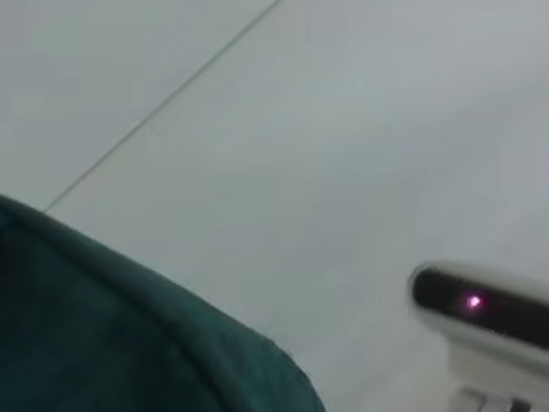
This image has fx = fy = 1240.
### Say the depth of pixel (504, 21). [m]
0.914 metres

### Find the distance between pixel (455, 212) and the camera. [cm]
110.5 centimetres

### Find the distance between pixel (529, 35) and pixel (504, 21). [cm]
5.3 centimetres

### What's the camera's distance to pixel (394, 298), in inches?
45.1 inches

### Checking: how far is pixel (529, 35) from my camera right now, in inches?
37.8 inches

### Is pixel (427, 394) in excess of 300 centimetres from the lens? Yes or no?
no

